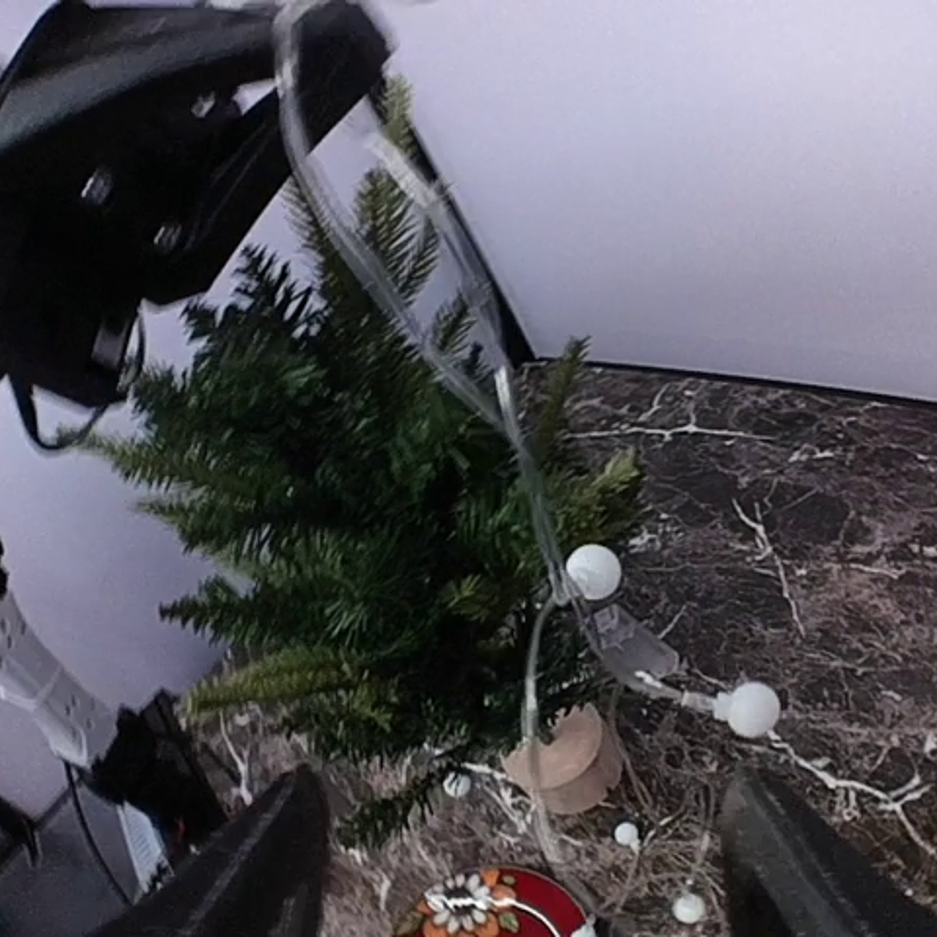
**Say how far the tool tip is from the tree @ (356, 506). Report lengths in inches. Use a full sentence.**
From the fingertips, the distance to the tree @ (356, 506) comes to 7.6in.

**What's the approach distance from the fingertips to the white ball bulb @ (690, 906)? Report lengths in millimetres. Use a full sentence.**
For the fingertips to be even with the white ball bulb @ (690, 906), the arm must advance 133mm.

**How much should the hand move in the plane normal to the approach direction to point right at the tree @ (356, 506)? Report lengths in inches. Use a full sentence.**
It's 2.7in to the left and 1.7in down in the gripper's frame.

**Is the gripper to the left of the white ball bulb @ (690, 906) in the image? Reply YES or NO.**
YES

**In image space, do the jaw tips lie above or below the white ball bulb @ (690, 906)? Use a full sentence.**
In the picture, the jaw tips are above the white ball bulb @ (690, 906).

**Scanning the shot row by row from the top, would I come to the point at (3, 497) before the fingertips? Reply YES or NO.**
YES.

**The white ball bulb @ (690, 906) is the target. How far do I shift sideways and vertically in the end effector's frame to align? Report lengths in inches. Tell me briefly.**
It's 4.0in to the right and 12.0in down.

